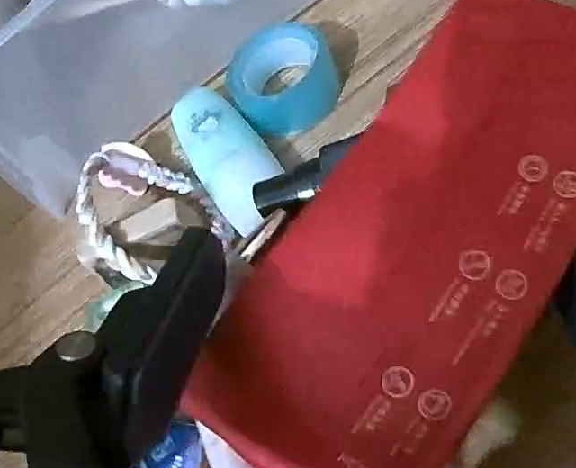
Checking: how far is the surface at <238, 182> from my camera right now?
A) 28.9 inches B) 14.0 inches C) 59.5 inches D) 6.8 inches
D

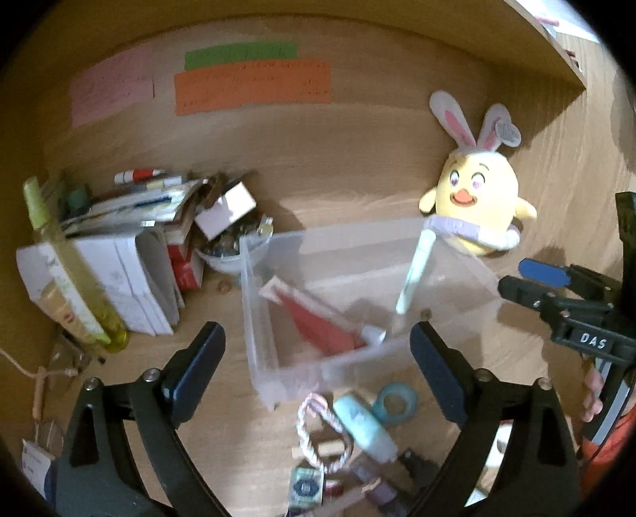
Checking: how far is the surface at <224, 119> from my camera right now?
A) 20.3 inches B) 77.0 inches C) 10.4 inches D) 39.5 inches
C

